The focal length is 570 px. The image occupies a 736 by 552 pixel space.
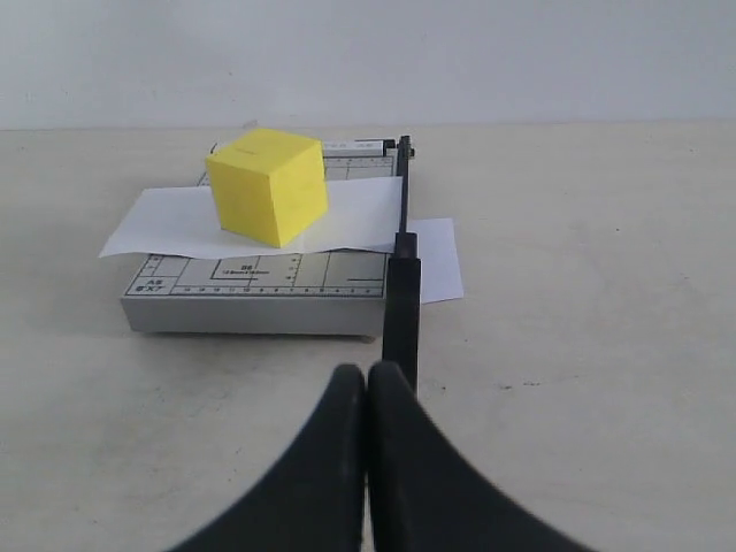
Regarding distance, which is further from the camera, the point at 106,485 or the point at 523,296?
the point at 523,296

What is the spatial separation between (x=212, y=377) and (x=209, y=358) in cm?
1.8

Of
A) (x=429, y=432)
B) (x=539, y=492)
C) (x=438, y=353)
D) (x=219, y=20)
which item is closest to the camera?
(x=429, y=432)

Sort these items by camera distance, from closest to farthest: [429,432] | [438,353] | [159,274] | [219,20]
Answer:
[429,432] → [438,353] → [159,274] → [219,20]

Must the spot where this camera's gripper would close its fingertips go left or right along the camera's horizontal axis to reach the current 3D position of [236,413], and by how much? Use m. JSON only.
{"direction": "left", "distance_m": 0.076}

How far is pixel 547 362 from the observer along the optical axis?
354 millimetres

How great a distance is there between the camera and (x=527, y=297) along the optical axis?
405 millimetres

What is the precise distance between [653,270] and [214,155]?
1.083 feet

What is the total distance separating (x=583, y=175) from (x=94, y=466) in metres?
0.465

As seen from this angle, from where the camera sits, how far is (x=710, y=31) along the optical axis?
22.46 inches

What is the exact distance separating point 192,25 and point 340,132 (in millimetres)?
197

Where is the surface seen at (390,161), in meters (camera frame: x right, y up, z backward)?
(0.022, 0.081, -0.510)

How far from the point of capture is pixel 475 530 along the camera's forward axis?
0.202 ft

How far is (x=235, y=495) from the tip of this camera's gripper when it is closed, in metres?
0.208

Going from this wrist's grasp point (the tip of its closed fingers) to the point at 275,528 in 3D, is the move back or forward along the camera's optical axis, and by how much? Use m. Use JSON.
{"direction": "back", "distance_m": 0.057}

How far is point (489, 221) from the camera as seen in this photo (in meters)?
0.489

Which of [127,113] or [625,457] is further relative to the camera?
[127,113]

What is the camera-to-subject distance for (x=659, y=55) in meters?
0.590

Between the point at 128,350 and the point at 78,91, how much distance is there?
1.437ft

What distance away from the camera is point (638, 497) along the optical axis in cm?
28.0

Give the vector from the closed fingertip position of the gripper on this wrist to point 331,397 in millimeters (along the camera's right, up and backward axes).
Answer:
(-5, 7, 22)

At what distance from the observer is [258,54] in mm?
635

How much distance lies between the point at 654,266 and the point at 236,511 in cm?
42.4

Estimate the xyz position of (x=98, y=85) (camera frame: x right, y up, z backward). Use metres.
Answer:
(-0.319, 0.197, -0.680)

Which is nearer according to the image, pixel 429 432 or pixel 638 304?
pixel 429 432

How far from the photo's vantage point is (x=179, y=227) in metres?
0.437

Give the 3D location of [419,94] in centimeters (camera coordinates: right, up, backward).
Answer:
(6.0, 17.7, -64.2)
